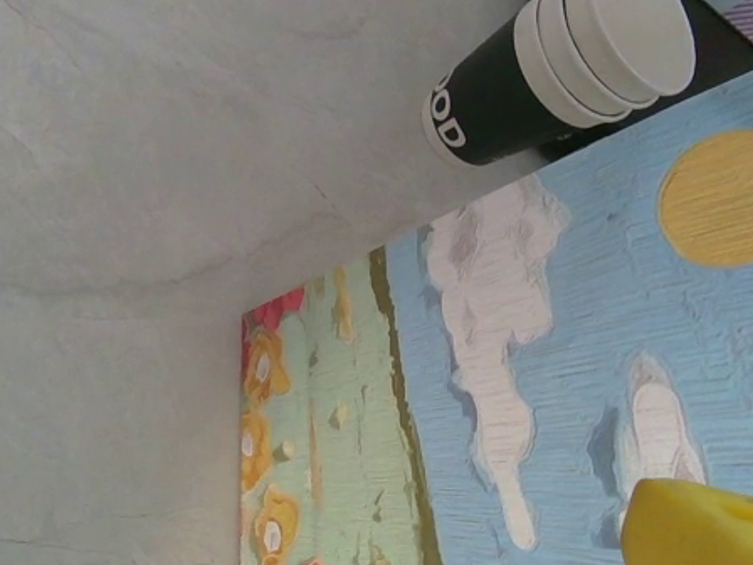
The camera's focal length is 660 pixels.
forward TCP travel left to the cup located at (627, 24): 288 millimetres
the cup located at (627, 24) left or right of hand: Right
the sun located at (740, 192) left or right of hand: Right
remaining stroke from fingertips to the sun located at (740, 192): 68 millimetres
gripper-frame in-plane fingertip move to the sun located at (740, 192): Right 99 millimetres, up 24 millimetres
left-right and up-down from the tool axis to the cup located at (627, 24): Right 174 millimetres, up 37 millimetres
